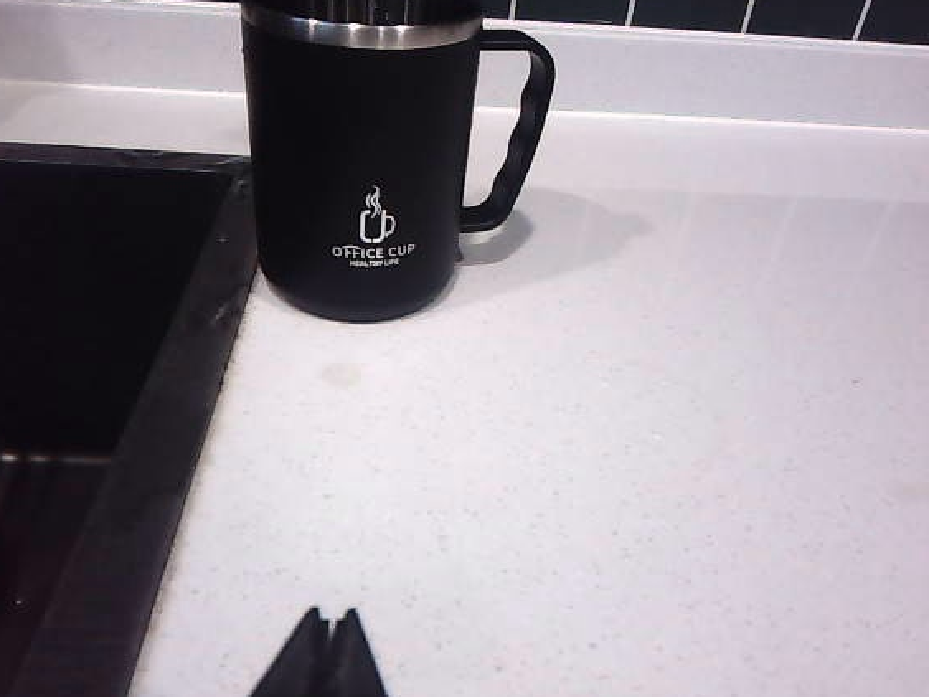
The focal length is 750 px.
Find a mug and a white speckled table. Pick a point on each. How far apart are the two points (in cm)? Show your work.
Mug: at (352, 144), depth ≈ 25.3 cm
White speckled table: at (614, 448), depth ≈ 24.6 cm
Difference in the image plane ≈ 13.3 cm
Depth difference = 25.3 - 24.6 = 0.7 cm
Total distance = sqrt(difference in the image plane^2 + depth difference^2) = sqrt(13.3^2 + 0.7^2) = 13.3 cm
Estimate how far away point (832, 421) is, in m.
0.264
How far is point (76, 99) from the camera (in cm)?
48.3
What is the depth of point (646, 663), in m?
0.184
